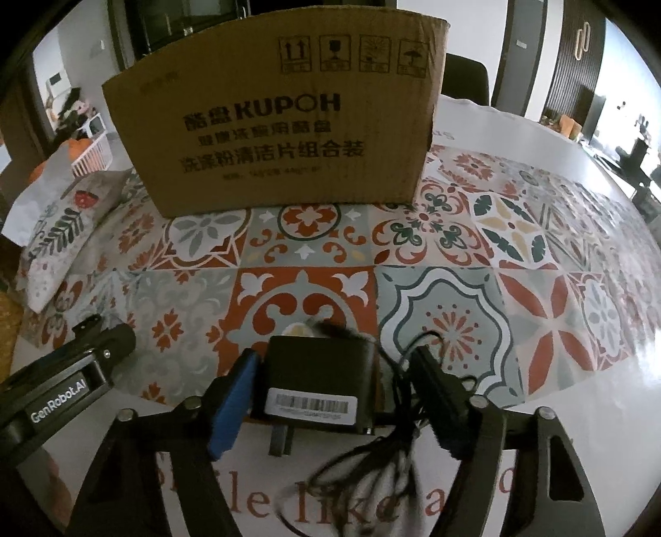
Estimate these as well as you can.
<question>How far from the camera would you say the surface at (248, 132) is (centimetres)?</question>
<answer>13.5</answer>
<question>Range to the surface at (323, 223) (centimetres)?</question>
<answer>18.7</answer>
<question>The surface at (323, 223) to the surface at (367, 116), how far (centimetres)?</question>
<answer>8.6</answer>
<question>Is the surface at (469, 217) nearer to the point the photo was taken from than the surface at (195, 106)? Reply YES or NO.</question>
<answer>NO.</answer>
